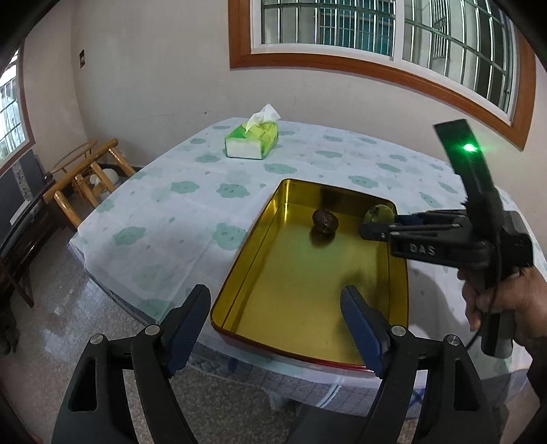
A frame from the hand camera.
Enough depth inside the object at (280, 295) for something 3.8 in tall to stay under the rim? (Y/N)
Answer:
N
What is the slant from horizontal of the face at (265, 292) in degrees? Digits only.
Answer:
0
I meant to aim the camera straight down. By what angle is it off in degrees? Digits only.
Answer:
47
